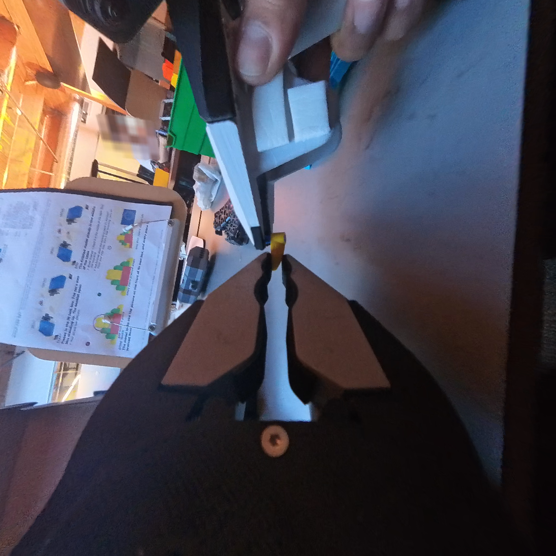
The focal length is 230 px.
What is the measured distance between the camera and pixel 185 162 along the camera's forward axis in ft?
6.29

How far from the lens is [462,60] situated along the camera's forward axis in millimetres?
99

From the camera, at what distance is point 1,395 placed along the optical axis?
173.04 inches

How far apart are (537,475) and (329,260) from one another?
4.58 inches

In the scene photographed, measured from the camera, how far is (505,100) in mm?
84

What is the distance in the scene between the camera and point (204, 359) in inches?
2.80

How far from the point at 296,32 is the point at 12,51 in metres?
6.98

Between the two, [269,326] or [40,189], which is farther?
[40,189]

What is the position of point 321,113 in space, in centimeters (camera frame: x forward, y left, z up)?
(10.0, -1.9, 7.1)

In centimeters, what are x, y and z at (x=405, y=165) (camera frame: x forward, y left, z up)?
(11.5, -6.3, 5.5)

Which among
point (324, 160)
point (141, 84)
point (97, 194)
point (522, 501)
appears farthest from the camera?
point (141, 84)

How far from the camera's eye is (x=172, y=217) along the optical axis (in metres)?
0.45

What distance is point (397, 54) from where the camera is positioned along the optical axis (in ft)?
0.42

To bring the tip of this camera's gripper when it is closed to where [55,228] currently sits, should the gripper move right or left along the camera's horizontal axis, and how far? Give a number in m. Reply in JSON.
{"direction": "left", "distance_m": 0.411}

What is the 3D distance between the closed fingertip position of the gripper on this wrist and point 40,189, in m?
0.56

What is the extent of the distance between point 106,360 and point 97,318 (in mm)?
76

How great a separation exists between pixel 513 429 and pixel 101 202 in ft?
1.90

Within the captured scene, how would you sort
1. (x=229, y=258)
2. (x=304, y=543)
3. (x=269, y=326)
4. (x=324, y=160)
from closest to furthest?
(x=304, y=543) → (x=324, y=160) → (x=269, y=326) → (x=229, y=258)

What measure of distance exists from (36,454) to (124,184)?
523 millimetres

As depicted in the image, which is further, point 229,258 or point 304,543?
point 229,258

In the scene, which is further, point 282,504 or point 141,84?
point 141,84

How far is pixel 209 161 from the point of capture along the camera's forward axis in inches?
23.80

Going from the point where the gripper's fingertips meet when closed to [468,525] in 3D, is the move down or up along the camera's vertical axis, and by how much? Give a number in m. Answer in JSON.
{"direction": "down", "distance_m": 0.057}

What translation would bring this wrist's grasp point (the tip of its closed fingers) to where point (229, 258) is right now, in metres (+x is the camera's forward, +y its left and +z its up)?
(0.181, 0.069, 0.013)

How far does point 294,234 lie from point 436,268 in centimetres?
11.4

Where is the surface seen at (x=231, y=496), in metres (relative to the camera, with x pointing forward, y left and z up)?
(0.042, 0.008, -0.040)

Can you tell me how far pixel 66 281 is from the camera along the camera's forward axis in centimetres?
41.9
